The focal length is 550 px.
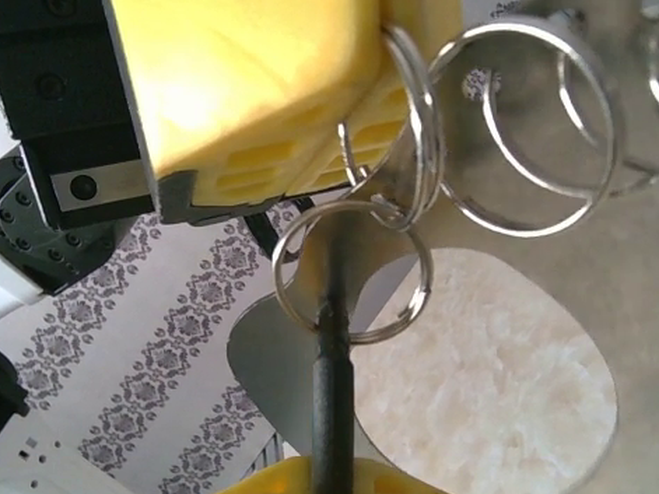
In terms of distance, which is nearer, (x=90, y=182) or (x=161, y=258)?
(x=90, y=182)

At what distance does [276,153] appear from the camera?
7.7 centimetres

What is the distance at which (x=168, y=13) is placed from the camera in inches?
2.55

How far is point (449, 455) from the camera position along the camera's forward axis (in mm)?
461

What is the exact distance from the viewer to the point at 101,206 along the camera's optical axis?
13.4cm

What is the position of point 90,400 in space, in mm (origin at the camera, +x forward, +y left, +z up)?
(775, 344, -221)

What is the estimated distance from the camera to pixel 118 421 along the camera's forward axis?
788mm

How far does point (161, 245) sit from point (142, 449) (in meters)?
0.314

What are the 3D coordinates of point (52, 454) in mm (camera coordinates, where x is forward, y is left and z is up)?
(420, 218, -163)

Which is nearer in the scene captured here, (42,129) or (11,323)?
(42,129)

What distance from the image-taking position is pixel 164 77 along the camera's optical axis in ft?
0.223

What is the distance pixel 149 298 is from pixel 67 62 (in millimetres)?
679

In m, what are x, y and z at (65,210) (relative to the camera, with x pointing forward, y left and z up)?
(0.131, 0.063, 0.009)

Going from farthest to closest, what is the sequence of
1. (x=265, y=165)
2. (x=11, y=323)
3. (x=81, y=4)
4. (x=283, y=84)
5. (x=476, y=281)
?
(x=11, y=323) > (x=476, y=281) > (x=81, y=4) > (x=265, y=165) > (x=283, y=84)

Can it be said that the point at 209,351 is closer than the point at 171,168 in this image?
No

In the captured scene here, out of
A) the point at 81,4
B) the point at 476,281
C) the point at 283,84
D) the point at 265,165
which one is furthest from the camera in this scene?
the point at 476,281

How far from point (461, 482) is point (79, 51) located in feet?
1.378

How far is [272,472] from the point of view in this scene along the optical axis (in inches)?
3.27

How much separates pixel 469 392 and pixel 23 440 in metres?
0.368

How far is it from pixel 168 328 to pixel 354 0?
2.506 ft

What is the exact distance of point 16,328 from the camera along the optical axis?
0.737m

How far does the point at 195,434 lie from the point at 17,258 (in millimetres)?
637

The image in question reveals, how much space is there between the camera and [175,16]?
6.4 cm
